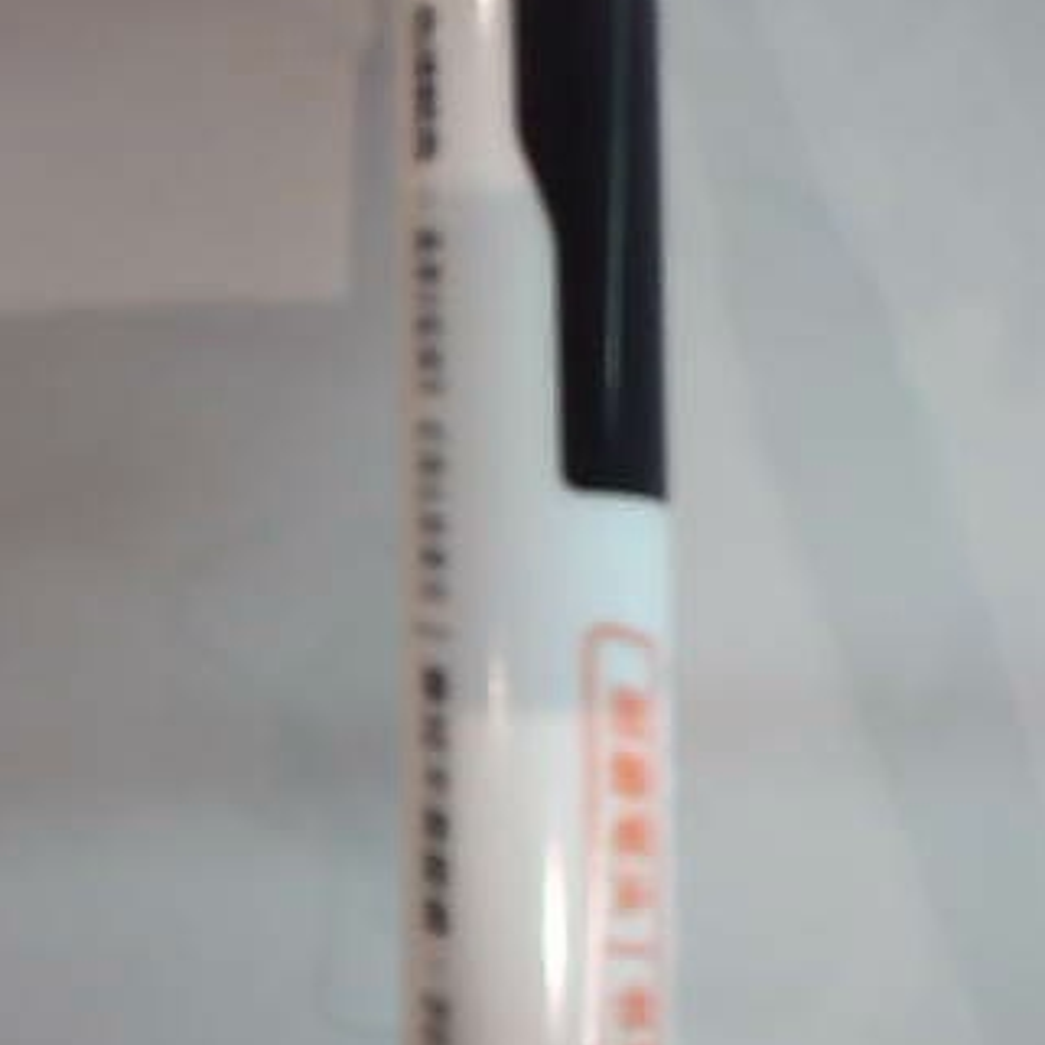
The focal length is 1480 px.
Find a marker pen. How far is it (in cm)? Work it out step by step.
Location: (529, 737)
Opposite edges: (415, 699), (672, 699)
Apparent span = 672 − 415 = 257 px
Real span ≈ 1.5 cm
Distance from the camera = focal length × real span ÷ apparent span = 1480 × 1.5 ÷ 257 = 8.6 cm
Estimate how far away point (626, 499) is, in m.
0.089
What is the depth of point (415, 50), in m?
0.088
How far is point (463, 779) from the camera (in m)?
0.085
